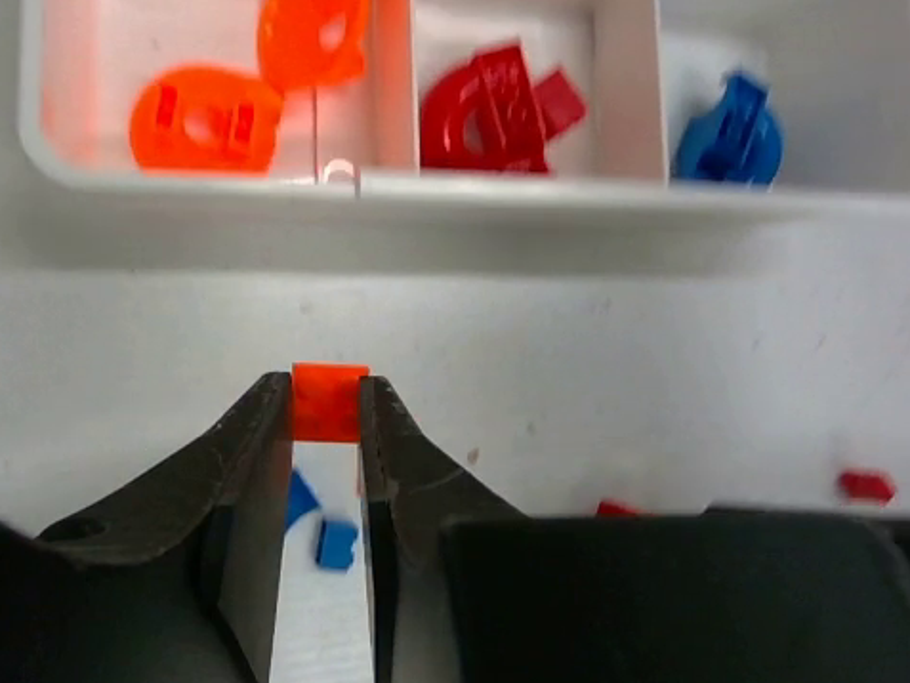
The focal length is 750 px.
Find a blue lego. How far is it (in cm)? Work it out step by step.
Pixel: (336, 533)
Edge pixels: (332, 568), (341, 519)
Span in pixels = sqrt((341 - 332)^2 + (568 - 519)^2) = 50 px
Physical span: about 1.6 cm
Depth = focal length * physical span / span in pixels = 750 * 1.6 / 50 = 24.0 cm
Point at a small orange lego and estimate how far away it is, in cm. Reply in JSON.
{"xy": [315, 8], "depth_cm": 24.6}
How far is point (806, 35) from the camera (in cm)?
28.6
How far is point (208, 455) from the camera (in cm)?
10.0
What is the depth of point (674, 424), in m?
0.284
